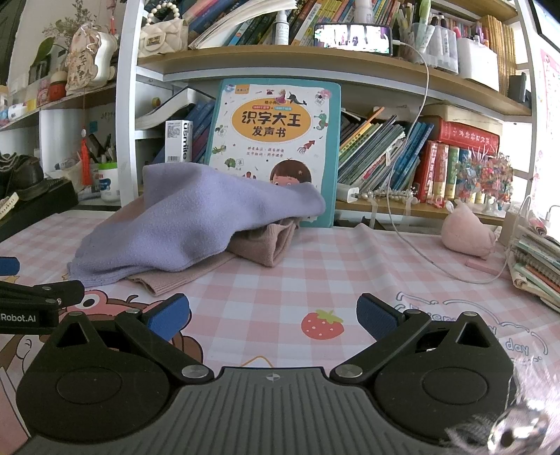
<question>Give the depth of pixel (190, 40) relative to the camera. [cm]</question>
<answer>about 42.8 centimetres</answer>
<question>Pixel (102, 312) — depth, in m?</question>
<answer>about 0.207 metres</answer>
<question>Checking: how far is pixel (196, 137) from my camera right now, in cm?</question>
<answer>about 52.5 centimetres</answer>
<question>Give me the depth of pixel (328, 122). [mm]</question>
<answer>about 435 millimetres</answer>
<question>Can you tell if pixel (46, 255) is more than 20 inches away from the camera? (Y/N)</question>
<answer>N</answer>
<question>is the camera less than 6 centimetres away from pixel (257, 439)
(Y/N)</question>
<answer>Y</answer>
